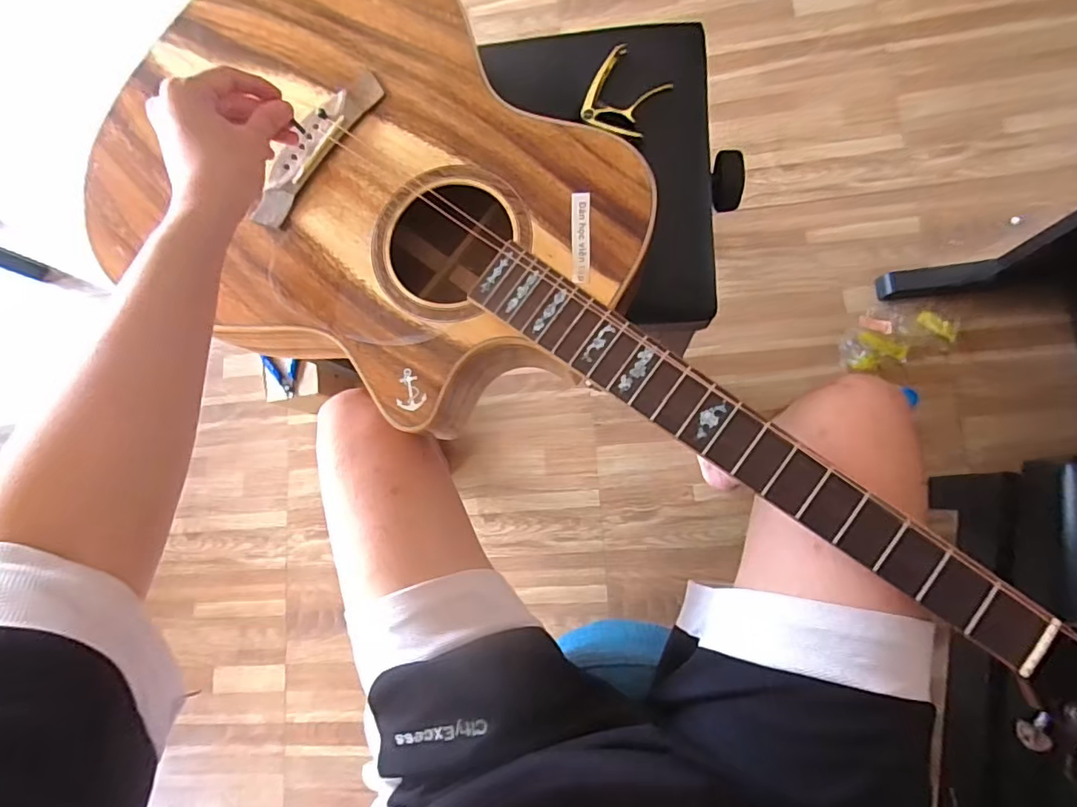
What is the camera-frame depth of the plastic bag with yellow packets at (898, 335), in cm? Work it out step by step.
Opposite edges: (840, 360), (958, 325)
Real size across the line of sight ≈ 20.7 cm
Apparent size = √((958 - 840)² + (360 - 325)²) = 123 px
Focal length ≈ 540 px
Distance from the camera = focal length · real size / apparent size = 540 · 20.7 / 123 = 90.9 cm
